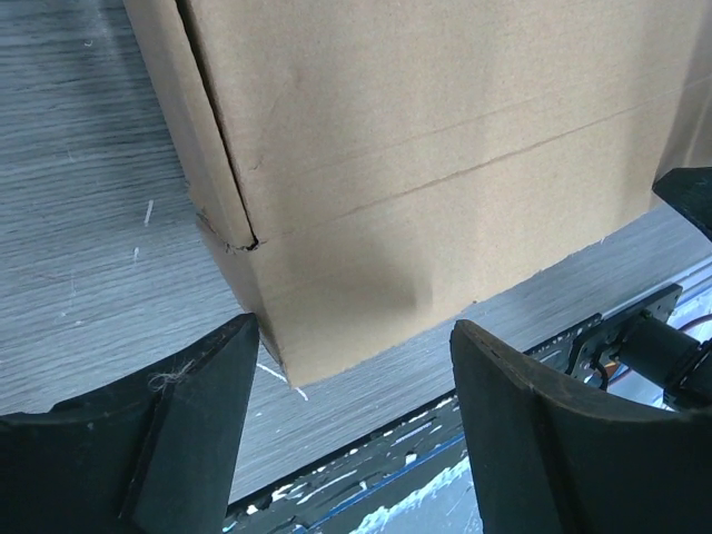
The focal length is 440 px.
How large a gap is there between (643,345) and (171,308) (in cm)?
47.6

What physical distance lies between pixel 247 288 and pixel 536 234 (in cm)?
11.4

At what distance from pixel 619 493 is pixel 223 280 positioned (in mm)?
169

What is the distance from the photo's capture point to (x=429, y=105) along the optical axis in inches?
5.00

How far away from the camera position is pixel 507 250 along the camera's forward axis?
16.8 centimetres

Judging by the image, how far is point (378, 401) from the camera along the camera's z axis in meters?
0.306

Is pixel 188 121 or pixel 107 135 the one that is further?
pixel 107 135

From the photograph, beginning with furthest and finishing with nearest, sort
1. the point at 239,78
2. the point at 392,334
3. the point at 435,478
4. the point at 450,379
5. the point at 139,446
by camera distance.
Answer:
1. the point at 435,478
2. the point at 450,379
3. the point at 392,334
4. the point at 239,78
5. the point at 139,446

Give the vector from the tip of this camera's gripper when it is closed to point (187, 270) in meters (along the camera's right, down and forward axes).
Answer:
(-0.069, -0.016, 0.035)

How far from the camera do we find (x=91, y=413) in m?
0.063

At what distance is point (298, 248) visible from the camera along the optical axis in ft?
0.409

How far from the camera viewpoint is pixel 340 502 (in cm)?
34.2

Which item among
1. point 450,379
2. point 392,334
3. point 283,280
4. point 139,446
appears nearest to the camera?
point 139,446

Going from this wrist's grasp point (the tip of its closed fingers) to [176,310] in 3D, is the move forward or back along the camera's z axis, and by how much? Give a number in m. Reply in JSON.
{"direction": "forward", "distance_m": 0.040}

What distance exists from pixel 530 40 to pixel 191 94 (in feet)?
0.343

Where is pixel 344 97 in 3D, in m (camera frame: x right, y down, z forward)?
(-0.003, -0.044, 0.112)

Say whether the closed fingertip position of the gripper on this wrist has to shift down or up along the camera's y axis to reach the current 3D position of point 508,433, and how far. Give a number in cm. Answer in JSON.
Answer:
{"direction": "down", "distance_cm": 1.7}

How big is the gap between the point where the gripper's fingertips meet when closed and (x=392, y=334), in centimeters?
1.8

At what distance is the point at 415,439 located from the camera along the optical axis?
359 mm

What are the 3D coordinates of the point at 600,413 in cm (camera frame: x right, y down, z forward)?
(3.7, 2.2, 6.5)

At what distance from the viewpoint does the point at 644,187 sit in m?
0.204

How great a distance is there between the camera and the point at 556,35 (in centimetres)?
14.0

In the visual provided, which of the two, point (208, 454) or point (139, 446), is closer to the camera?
point (139, 446)

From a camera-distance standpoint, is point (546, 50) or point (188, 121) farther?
point (546, 50)

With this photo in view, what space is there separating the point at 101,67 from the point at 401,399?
269mm

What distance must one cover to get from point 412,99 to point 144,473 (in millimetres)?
109

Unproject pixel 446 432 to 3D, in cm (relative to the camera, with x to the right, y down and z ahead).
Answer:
(7.9, 14.4, 38.3)
